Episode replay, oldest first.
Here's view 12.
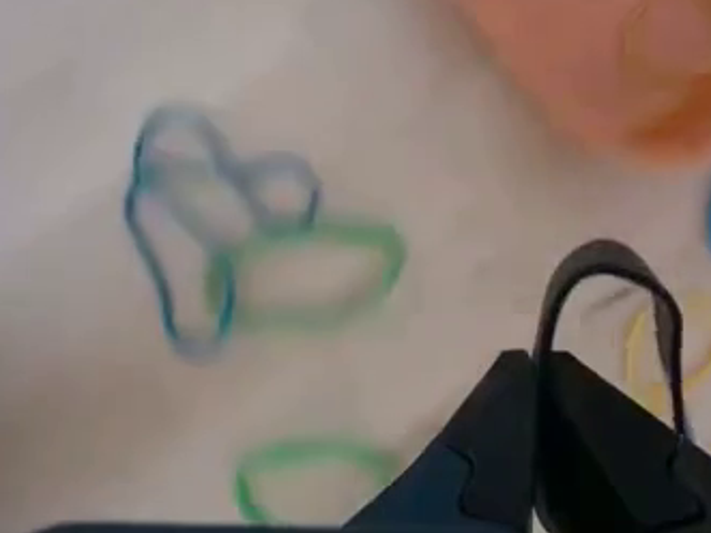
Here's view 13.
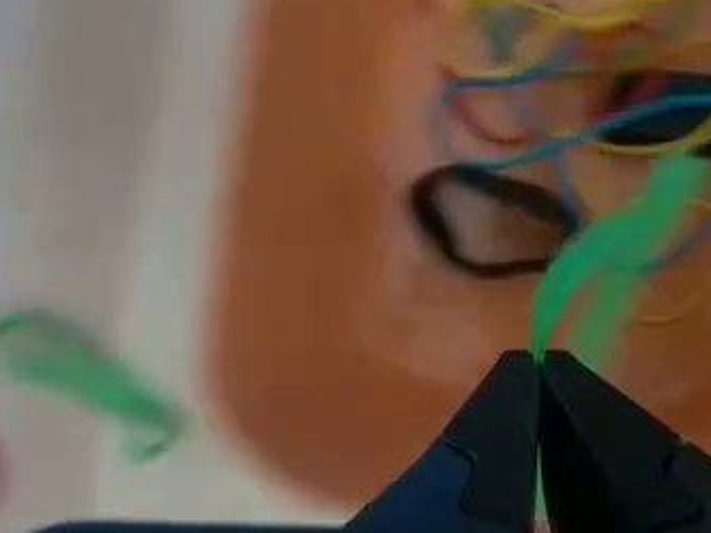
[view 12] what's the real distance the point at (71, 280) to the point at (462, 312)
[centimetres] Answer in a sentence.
The distance is about 14.9 cm.
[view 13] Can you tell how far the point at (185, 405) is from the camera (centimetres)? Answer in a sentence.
I'd estimate 24.6 cm.
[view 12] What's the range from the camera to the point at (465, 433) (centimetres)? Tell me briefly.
Somewhere near 7.5 cm.
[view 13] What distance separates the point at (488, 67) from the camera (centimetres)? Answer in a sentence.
The point at (488, 67) sits about 21.2 cm away.
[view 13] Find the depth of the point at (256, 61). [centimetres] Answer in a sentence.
The camera is 23.2 cm from the point at (256, 61).
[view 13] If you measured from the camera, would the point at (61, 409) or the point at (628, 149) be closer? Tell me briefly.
Should be the point at (628, 149).
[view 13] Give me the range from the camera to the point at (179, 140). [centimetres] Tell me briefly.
Close to 24.2 cm.
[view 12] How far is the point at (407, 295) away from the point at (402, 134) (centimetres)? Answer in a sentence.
They're about 6.0 cm apart.
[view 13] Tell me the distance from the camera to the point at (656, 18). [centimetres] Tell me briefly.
Estimated at 19.9 cm.
